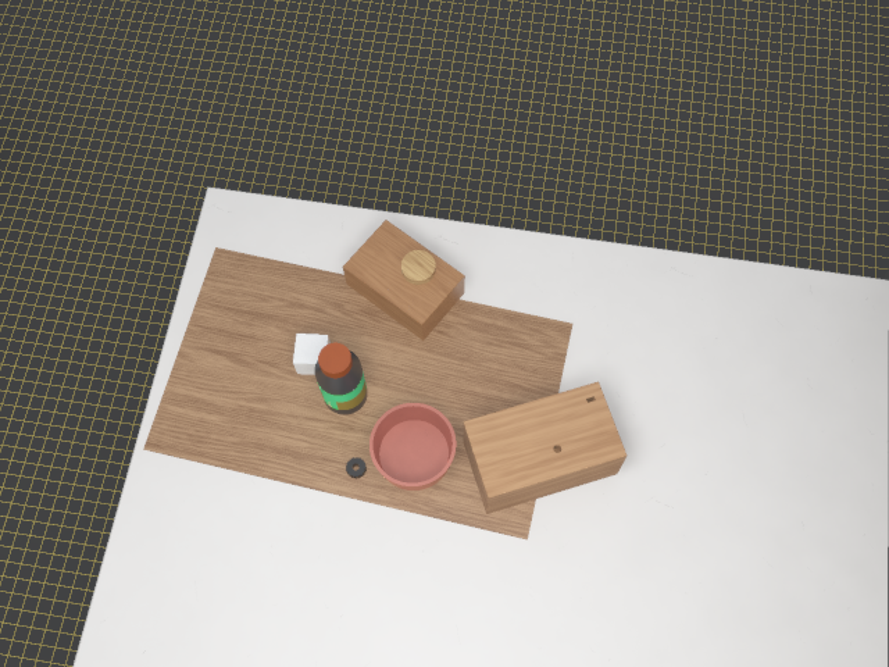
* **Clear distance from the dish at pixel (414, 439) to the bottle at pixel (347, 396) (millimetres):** 30 millimeters
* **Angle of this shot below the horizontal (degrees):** 68 degrees
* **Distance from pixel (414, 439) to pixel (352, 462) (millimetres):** 65 millimeters
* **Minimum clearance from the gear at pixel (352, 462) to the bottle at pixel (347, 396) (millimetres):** 47 millimeters
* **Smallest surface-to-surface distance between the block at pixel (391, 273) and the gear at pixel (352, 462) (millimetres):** 138 millimeters
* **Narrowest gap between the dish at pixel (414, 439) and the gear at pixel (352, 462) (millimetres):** 10 millimeters
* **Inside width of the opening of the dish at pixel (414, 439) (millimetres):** 75 millimeters
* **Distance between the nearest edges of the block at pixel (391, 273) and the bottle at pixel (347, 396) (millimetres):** 70 millimeters
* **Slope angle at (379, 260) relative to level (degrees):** 0 degrees
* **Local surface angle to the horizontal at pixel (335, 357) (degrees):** 0 degrees
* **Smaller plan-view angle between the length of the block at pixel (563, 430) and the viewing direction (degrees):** 75 degrees
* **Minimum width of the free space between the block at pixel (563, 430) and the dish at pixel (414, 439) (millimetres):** 8 millimeters
